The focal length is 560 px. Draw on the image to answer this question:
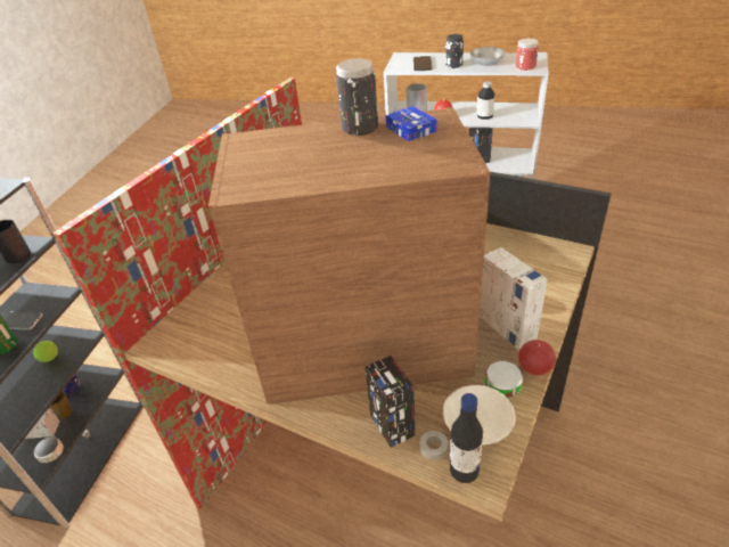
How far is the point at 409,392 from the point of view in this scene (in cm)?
112.4

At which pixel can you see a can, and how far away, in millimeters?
[504,377], 1285 millimeters

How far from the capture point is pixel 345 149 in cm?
109.6

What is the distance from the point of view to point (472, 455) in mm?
1070

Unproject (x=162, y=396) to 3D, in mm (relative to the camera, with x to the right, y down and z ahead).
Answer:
(-596, 361, 1659)

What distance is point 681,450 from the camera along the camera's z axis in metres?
2.028

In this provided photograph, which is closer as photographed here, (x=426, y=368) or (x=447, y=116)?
(x=447, y=116)

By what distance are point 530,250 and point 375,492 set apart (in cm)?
100.8

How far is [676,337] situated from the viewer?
2439 millimetres

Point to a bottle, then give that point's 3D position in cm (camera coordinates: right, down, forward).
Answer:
(466, 441), at (18.9, 31.2, 104.4)

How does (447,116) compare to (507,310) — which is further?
(507,310)

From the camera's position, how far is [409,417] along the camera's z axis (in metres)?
1.175

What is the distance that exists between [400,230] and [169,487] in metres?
1.551

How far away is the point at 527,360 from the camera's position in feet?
4.238

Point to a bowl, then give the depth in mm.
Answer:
(489, 411), 1254 mm

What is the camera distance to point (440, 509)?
1.925m

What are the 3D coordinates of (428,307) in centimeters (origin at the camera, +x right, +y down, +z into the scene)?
(13.5, 7.0, 117.8)

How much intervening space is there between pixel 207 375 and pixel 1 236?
81.3 cm

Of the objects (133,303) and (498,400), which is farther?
(133,303)

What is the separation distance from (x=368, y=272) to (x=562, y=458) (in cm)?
135.4
